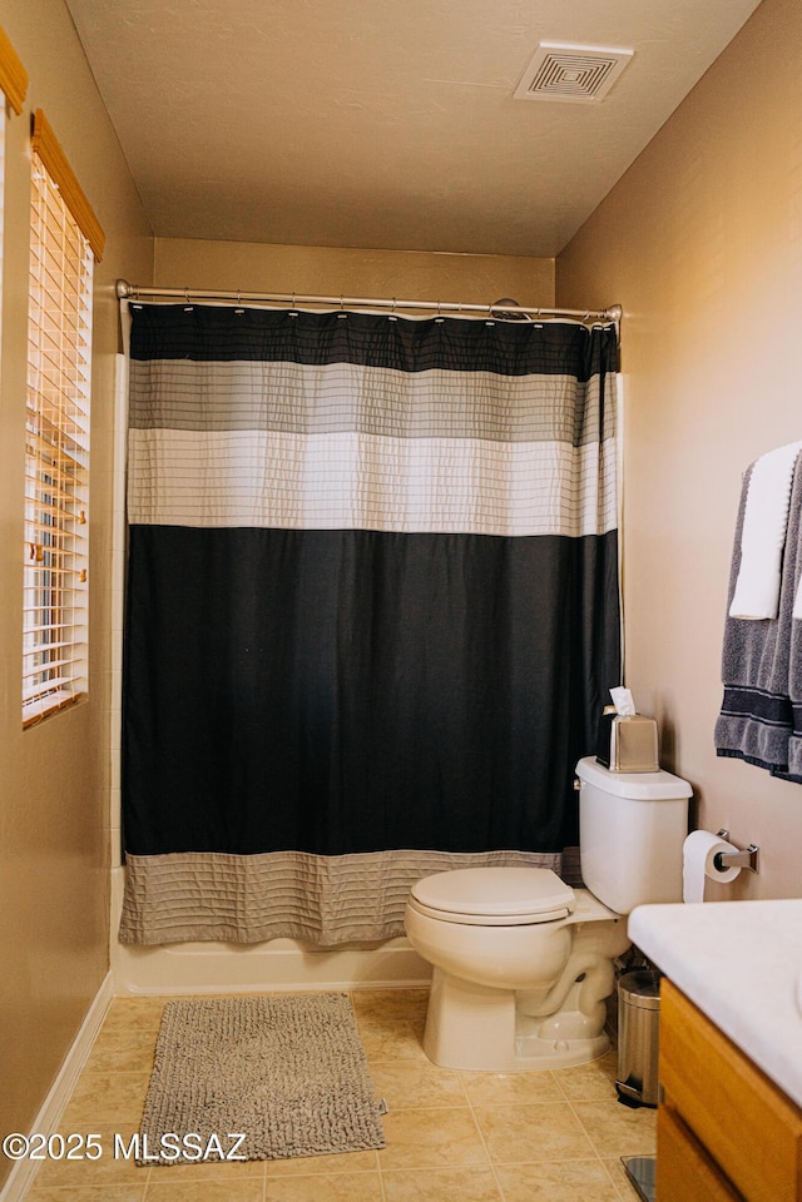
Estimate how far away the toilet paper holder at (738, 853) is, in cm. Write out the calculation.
Opposite edges: (713, 856), (758, 856)
True span ≈ 10.0 cm
Apparent span = 758 − 713 = 45 px
Focal length ≈ 930 px
Distance from the camera = focal length × true span ÷ apparent span = 930 × 10.0 ÷ 45 = 206.7 cm
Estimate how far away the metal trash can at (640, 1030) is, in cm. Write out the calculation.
Opposite edges: (639, 969), (637, 1106)
True span ≈ 33.7 cm
Apparent span = √((639 − 637)² + (1106 − 969)²) = 137 px
Distance from the camera = focal length × true span ÷ apparent span = 930 × 33.7 ÷ 137 = 228.8 cm
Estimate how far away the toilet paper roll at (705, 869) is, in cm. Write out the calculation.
Opposite edges: (700, 830), (700, 903)
True span ≈ 16.6 cm
Apparent span = 903 − 830 = 73 px
Distance from the camera = focal length × true span ÷ apparent span = 930 × 16.6 ÷ 73 = 211.5 cm
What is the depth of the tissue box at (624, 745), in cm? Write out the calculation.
Opposite edges: (597, 743), (659, 742)
True span ≈ 16.6 cm
Apparent span = √((659 − 597)² + (743 − 742)²) = 62 px
Distance from the camera = focal length × true span ÷ apparent span = 930 × 16.6 ÷ 62 = 249.0 cm
